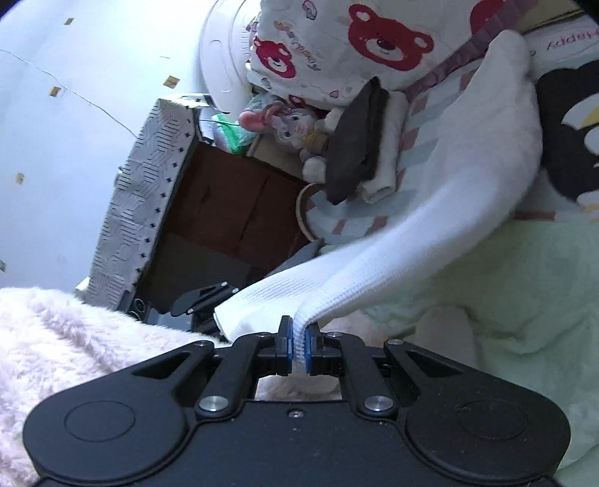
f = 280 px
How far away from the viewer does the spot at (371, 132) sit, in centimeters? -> 65 centimeters
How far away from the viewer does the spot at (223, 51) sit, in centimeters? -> 130 centimeters
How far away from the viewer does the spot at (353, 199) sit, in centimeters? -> 85 centimeters
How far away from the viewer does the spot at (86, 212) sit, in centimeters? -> 134 centimeters
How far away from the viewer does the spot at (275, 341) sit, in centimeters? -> 10 centimeters
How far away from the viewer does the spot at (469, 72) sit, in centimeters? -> 45 centimeters
